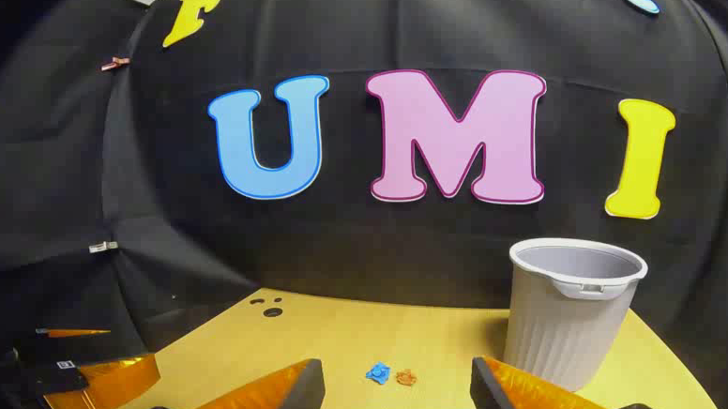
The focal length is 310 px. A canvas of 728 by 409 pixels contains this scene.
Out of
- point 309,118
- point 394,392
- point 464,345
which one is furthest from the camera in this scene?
point 309,118

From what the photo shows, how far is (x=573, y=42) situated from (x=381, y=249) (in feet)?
2.41

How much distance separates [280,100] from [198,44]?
41.9cm

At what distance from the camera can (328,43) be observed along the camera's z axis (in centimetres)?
61.0

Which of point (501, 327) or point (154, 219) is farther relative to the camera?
point (154, 219)

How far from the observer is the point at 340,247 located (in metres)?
0.75

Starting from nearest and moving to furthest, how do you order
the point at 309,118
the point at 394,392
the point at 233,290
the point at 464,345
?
1. the point at 394,392
2. the point at 464,345
3. the point at 309,118
4. the point at 233,290

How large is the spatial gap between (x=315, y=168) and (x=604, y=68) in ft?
2.40

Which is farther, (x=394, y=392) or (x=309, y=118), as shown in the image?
(x=309, y=118)

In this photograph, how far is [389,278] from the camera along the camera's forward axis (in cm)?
73.6

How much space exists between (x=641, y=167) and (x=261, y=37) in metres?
1.00

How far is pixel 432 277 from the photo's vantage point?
701mm

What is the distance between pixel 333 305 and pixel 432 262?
30.8 centimetres

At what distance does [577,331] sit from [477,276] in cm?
37.0

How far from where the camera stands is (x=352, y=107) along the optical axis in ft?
2.11

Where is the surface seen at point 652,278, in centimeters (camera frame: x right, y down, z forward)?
(76.6, 20.0, 49.8)

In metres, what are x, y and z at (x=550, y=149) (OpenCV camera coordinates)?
(0.389, -0.144, 0.542)

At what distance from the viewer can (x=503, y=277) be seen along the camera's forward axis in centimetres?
64.6

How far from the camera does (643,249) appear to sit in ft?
1.65

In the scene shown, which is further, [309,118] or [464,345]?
[309,118]

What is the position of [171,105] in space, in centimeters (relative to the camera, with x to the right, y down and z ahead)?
(-61.9, -37.1, 76.4)

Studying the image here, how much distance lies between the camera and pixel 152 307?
28.18 inches

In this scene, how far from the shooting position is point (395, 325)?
652mm
